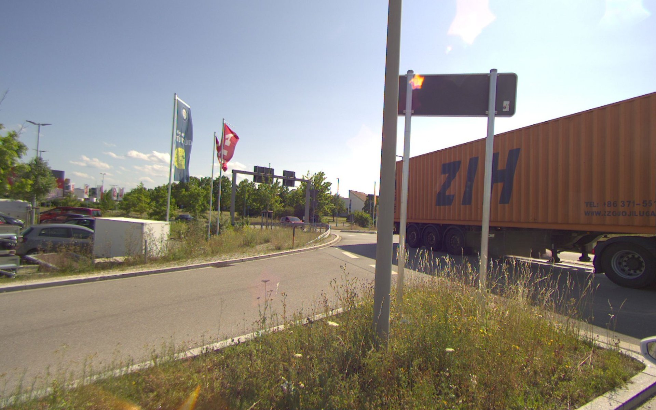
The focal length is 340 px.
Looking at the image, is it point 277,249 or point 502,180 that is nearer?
point 502,180

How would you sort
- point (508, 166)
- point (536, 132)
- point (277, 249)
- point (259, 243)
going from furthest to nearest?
point (259, 243) → point (277, 249) → point (508, 166) → point (536, 132)

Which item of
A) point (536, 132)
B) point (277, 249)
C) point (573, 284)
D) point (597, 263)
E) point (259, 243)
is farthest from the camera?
point (259, 243)

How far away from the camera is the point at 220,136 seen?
20.6 metres

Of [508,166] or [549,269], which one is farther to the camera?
[508,166]

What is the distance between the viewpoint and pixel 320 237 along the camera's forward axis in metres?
16.5

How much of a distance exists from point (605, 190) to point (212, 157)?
22691 mm

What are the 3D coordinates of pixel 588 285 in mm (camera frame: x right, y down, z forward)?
(5420, 1573, 7066)

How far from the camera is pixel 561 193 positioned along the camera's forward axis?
8.70 m

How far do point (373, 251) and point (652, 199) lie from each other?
731cm

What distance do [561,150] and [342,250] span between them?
7.08 m

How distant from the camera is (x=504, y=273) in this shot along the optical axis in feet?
27.0

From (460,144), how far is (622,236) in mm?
5896

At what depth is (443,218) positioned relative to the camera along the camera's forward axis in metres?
13.1

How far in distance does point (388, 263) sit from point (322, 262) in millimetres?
1831

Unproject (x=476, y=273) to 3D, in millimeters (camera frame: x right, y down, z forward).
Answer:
(3485, 1517, 8040)

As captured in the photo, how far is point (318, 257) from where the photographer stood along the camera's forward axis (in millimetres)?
10112

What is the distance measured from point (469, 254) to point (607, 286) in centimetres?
512

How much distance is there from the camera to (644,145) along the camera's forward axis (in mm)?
7078

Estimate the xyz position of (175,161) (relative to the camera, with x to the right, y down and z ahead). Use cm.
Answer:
(-787, -224, 1705)

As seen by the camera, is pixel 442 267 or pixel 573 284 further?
pixel 442 267

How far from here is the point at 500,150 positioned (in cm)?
1056

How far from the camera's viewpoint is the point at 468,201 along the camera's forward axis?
11.8 metres
